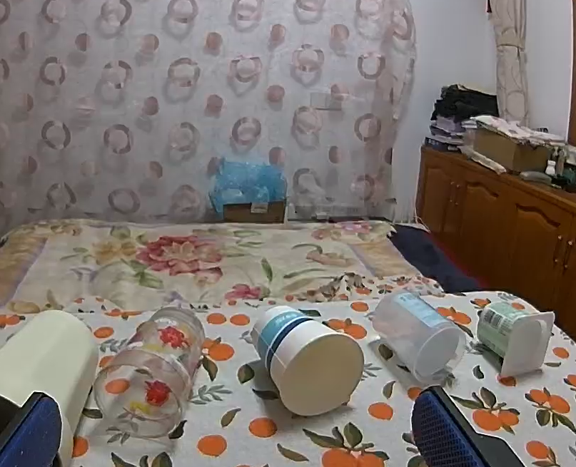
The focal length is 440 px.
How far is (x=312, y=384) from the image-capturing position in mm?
311

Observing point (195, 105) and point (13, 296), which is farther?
point (195, 105)

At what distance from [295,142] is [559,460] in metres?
2.078

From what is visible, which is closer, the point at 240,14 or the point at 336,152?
the point at 240,14

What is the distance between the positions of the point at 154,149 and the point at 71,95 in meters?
0.512

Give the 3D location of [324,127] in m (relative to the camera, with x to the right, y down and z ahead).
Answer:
(0.194, -0.550, 2.229)

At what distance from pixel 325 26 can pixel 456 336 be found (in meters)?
2.055

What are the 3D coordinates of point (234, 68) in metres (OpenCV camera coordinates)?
(-0.248, -0.824, 2.062)

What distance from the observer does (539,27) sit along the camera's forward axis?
5.967 ft

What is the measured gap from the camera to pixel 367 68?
2.155 meters

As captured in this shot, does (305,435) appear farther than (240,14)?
No

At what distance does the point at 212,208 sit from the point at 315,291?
1.220 m

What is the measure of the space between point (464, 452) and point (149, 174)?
86.11 inches

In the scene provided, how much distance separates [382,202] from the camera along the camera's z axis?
2.380 m

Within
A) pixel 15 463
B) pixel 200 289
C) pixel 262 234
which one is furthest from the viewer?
pixel 262 234

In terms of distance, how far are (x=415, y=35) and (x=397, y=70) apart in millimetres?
244

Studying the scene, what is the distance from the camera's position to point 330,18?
81.04 inches

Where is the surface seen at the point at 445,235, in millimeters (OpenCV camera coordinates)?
(834, 1, 2228)

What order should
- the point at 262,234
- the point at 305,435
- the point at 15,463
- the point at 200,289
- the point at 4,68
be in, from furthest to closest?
the point at 4,68, the point at 262,234, the point at 200,289, the point at 305,435, the point at 15,463

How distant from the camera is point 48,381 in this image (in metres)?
0.228

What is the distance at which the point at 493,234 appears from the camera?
5.944 feet

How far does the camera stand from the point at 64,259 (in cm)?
115.0

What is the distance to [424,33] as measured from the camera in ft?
7.183
